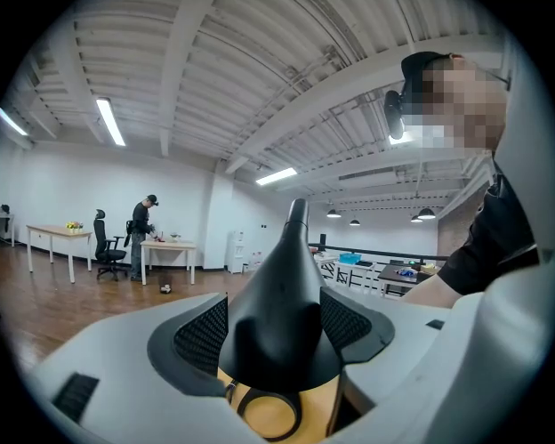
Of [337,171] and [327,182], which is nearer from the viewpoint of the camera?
[337,171]

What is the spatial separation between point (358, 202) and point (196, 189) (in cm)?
558.9

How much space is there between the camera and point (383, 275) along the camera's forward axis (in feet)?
4.53

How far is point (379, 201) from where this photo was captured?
446.9 centimetres

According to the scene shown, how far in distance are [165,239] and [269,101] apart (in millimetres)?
3201

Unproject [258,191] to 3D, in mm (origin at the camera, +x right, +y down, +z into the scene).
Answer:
(-581, -923, 4012)

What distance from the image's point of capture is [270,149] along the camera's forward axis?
2692 millimetres

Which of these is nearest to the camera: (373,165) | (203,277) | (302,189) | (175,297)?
(175,297)

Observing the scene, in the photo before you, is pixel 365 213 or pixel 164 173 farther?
pixel 365 213

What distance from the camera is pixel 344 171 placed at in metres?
2.72

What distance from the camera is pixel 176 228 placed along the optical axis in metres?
2.67

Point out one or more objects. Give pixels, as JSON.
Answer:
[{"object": "shade", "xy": [278, 309]}]

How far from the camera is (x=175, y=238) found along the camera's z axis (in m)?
2.45

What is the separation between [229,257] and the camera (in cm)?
332.9

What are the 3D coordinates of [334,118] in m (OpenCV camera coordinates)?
(0.878, -1.584, 1.673)

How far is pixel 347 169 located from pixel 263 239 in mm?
3016

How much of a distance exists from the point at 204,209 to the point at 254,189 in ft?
5.16

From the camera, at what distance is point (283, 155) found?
286.3 centimetres
